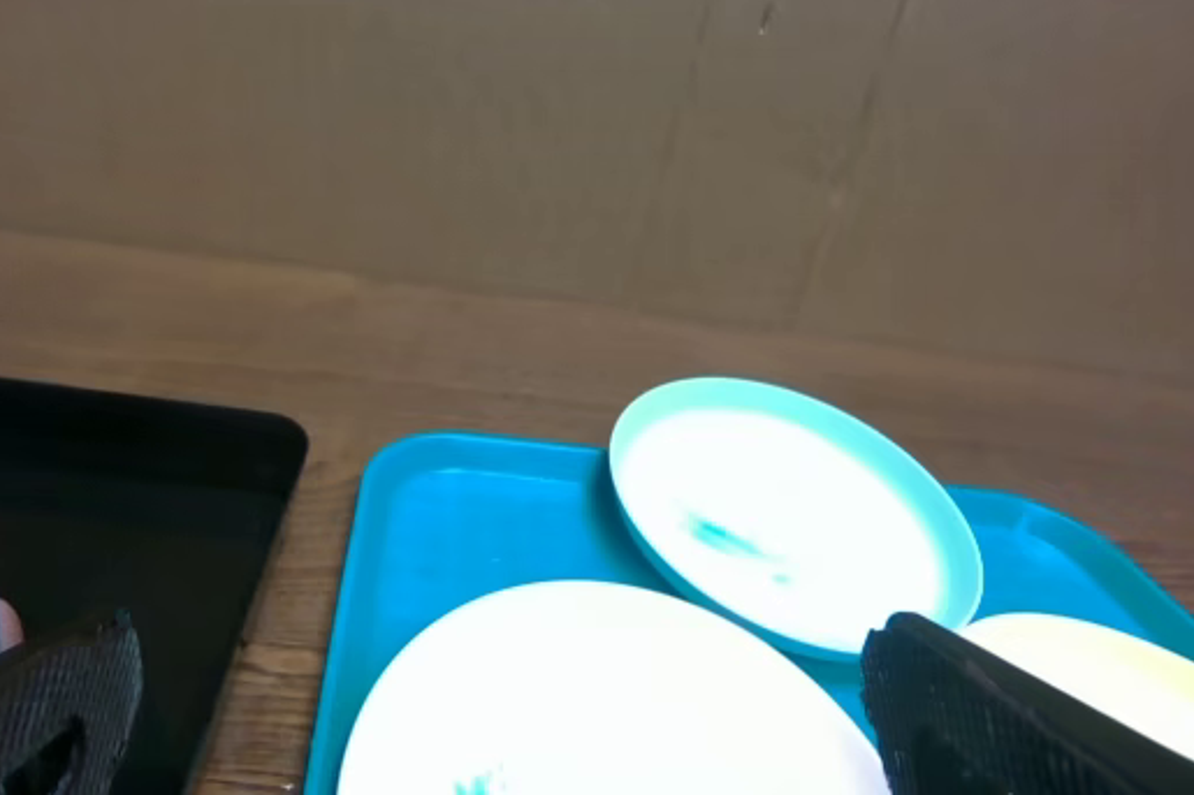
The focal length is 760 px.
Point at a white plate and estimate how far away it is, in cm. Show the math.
Pixel: (583, 689)
Endpoints: (374, 688), (817, 688)
Apparent span = 817 − 374 = 443 px
Actual span ≈ 16.6 cm
Depth = focal length × actual span / apparent span = 760 × 16.6 / 443 = 28.5 cm
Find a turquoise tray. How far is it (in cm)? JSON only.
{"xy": [490, 513], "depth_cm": 37.5}
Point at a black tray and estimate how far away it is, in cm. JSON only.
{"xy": [68, 501], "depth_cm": 33.3}
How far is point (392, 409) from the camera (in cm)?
44.2
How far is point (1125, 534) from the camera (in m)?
0.46
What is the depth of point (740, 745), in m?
0.28
